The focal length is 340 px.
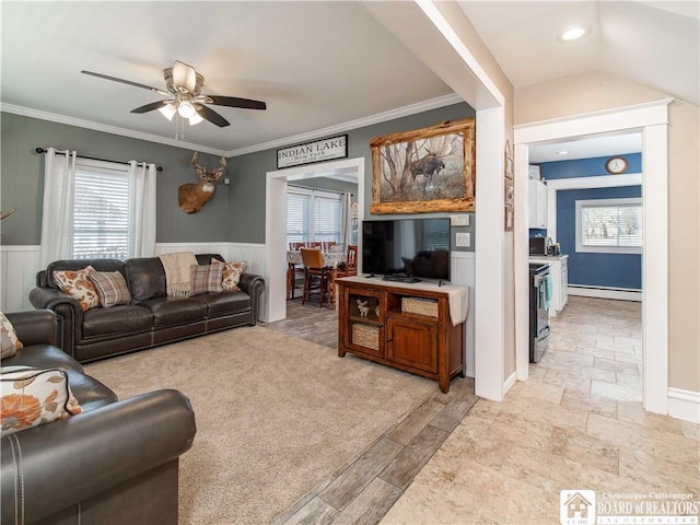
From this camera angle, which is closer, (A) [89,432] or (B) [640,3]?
(A) [89,432]

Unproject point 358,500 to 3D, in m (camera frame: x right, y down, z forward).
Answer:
(0.04, 1.12, 1.60)

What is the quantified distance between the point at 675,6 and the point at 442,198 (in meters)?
1.88

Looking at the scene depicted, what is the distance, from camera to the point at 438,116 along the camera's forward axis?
332 cm

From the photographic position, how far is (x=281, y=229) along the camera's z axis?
5121 millimetres

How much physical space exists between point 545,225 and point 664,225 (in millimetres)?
4543

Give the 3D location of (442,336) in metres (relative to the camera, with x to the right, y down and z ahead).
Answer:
(0.75, 0.60, 2.75)

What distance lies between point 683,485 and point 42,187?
5912 mm

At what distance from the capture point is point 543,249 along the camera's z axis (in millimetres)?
5965

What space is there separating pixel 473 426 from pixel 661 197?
6.66 ft

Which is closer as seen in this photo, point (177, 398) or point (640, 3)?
point (177, 398)

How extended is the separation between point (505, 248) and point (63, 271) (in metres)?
4.28

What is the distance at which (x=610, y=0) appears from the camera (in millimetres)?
1774

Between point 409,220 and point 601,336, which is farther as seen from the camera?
point 601,336

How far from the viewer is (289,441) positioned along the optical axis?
6.77ft

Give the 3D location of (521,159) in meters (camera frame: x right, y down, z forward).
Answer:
(1.47, -0.89, 2.94)

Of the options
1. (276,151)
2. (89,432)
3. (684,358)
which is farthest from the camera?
(276,151)

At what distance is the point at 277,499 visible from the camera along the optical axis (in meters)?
1.61

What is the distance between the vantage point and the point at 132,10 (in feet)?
6.79

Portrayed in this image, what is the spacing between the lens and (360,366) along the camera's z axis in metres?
3.26

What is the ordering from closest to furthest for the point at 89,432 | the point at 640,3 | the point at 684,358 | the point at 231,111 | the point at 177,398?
the point at 89,432 → the point at 177,398 → the point at 640,3 → the point at 684,358 → the point at 231,111

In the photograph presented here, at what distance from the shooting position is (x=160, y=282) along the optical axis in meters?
4.19

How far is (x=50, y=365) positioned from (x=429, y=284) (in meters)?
2.68
